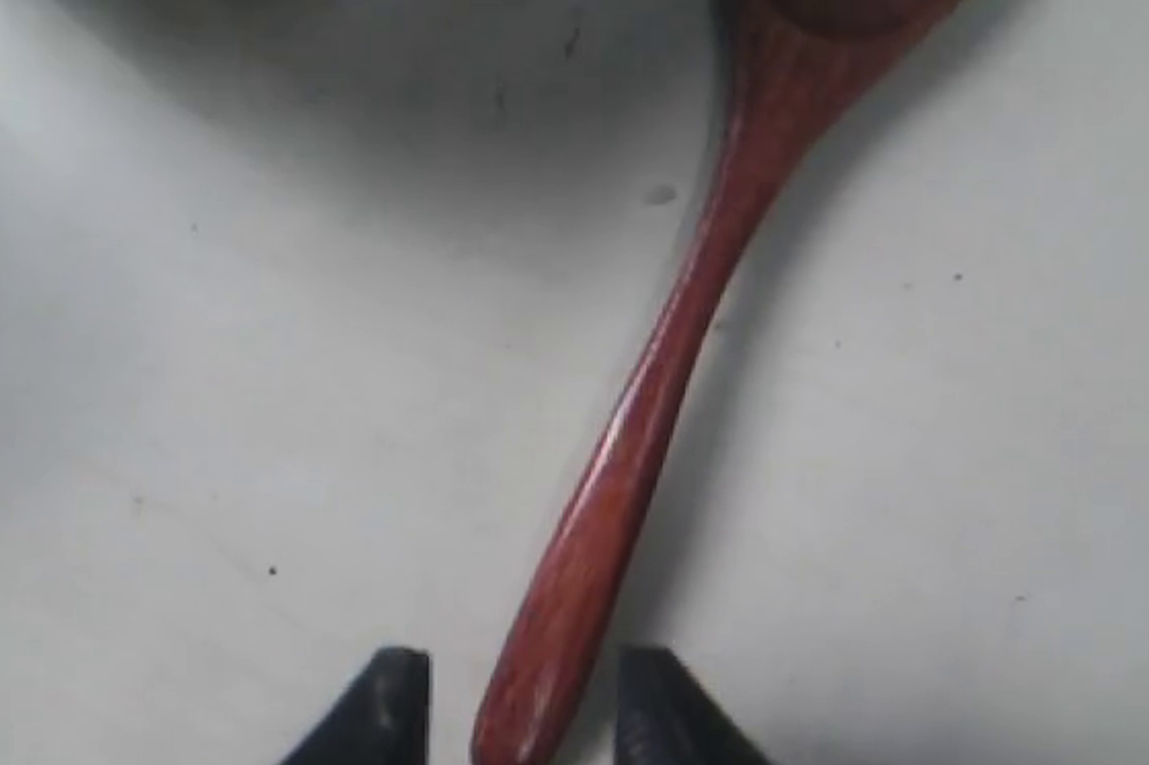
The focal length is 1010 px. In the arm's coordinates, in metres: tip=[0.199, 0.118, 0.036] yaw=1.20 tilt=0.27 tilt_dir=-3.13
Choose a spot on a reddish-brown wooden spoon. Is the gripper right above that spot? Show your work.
Reddish-brown wooden spoon: at (807, 56)
Going straight down, the gripper lands at: (551, 620)
Gap right in the image: about 0.036 m
Gap up in the image: about 0.088 m
Image right, in the arm's axes = (cos(yaw), sin(yaw)) = (cos(1.20), sin(1.20)) = (0.362, 0.932)
Image up, in the arm's axes = (-sin(yaw), cos(yaw)) = (-0.932, 0.362)
Move = gap right * image right + gap up * image up = 0.036 * (0.362, 0.932) + 0.088 * (-0.932, 0.362) = (-0.069, 0.065) m
Target = tip + move = (0.199, 0.118) + (-0.069, 0.065) = (0.130, 0.183) m
Distance to move = sqrt((-0.069)^2 + 0.065^2) = 0.095 m
Lined up (within 0.02 m)? 0.095 >= 0.02, so no
